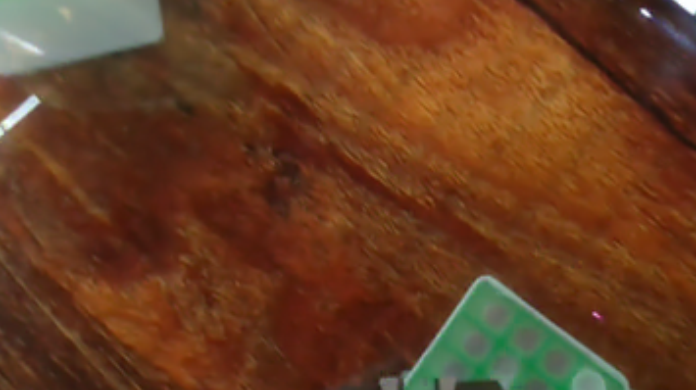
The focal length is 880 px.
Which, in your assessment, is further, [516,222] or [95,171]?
[95,171]

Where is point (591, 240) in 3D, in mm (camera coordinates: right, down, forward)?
(152, 29, 546)

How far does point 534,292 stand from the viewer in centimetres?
55.0

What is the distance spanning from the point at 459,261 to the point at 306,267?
0.329 feet

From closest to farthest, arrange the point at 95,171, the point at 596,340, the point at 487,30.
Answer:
the point at 596,340 < the point at 487,30 < the point at 95,171

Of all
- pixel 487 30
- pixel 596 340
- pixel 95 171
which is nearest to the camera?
pixel 596 340

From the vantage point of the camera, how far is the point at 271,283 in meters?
0.588

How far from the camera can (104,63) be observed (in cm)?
63.4

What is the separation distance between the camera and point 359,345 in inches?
22.45

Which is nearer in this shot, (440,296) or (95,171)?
(440,296)

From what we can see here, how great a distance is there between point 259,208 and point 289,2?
0.470ft

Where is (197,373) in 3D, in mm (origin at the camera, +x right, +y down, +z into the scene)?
(-96, 115, 591)

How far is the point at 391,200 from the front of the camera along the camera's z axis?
578 mm

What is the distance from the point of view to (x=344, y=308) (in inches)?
22.65

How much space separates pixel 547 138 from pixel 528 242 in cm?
6.8

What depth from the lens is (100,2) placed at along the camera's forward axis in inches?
21.31

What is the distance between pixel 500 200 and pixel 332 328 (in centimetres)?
13.5

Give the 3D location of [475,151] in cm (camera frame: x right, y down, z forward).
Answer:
(8.3, -2.8, 57.0)

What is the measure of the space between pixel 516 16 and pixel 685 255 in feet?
0.618

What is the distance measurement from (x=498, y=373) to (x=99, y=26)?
1.107 ft

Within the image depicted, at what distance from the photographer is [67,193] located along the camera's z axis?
628mm

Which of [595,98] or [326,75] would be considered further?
[326,75]

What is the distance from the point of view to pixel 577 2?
0.568 m
